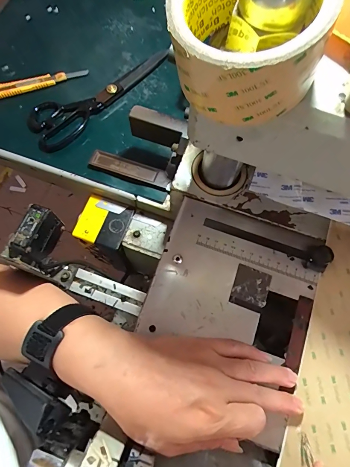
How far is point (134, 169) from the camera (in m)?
0.42
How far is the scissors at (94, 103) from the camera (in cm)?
47.1
